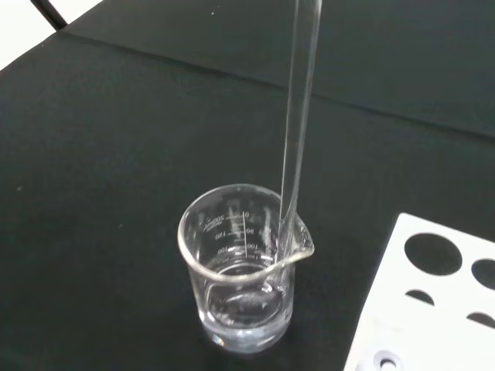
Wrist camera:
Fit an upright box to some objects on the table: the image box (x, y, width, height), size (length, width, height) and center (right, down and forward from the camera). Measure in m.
1. clear glass beaker: [178, 185, 136, 168]; [0.065, 0.064, 0.096]; [-0.003, 0.057, 0.292] m

